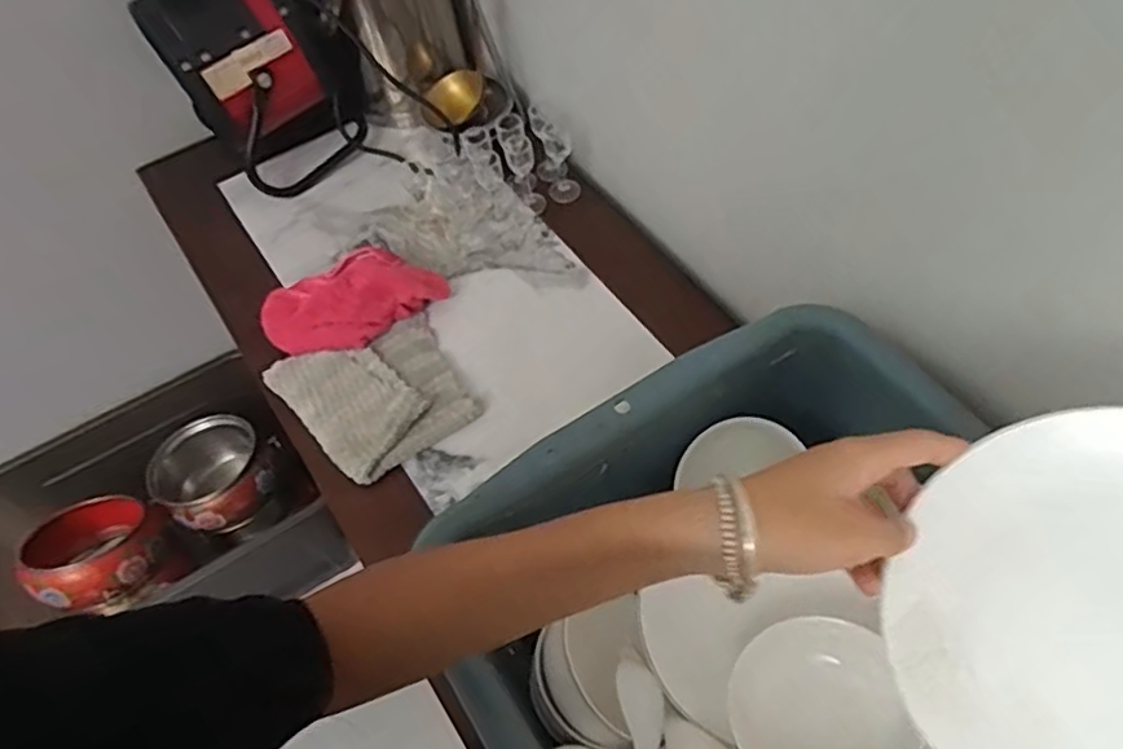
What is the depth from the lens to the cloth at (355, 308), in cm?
76.0
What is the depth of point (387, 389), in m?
0.696
